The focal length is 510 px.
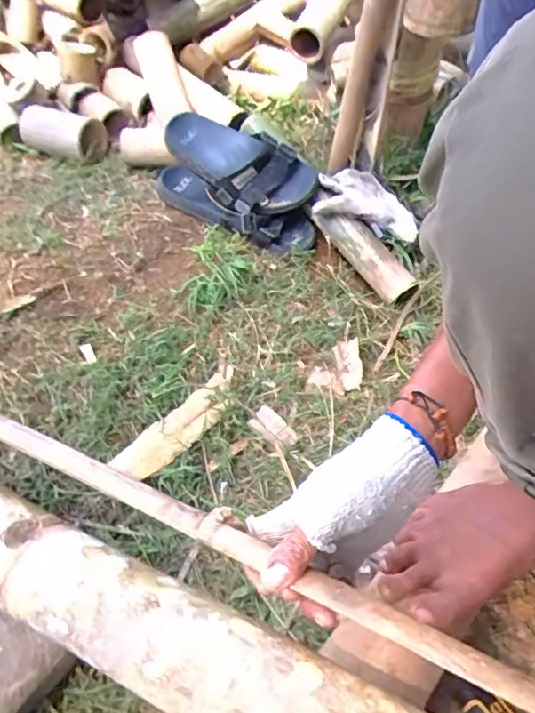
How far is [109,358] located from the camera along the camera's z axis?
2.296 ft

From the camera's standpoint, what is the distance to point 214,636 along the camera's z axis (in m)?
0.34

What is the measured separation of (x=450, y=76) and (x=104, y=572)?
3.329 ft

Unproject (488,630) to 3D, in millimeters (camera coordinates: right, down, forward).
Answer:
(227, 282, 526)

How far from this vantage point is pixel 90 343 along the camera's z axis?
715 mm

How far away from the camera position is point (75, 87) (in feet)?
3.31

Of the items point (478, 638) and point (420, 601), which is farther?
point (478, 638)

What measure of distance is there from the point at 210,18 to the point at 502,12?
0.96 m

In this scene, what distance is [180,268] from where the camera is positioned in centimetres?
79.6

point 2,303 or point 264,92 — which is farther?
point 264,92

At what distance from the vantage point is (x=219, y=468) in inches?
25.82

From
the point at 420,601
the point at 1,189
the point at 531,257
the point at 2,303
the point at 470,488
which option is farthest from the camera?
the point at 1,189

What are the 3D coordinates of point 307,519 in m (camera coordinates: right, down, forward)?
(0.028, 0.113, 0.353)

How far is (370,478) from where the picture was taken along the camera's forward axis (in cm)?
35.7

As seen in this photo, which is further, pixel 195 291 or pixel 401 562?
pixel 195 291

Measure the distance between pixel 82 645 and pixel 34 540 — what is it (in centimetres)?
8.7

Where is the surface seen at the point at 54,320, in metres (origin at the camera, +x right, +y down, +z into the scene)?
(-0.305, -0.052, 0.731)

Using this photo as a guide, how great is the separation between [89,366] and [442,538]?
1.594 ft

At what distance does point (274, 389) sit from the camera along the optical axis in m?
0.72

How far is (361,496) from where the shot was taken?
35.0 centimetres

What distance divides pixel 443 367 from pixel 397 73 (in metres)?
0.55

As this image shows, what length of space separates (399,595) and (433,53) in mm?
738

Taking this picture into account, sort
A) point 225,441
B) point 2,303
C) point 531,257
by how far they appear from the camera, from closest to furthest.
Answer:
point 531,257, point 225,441, point 2,303
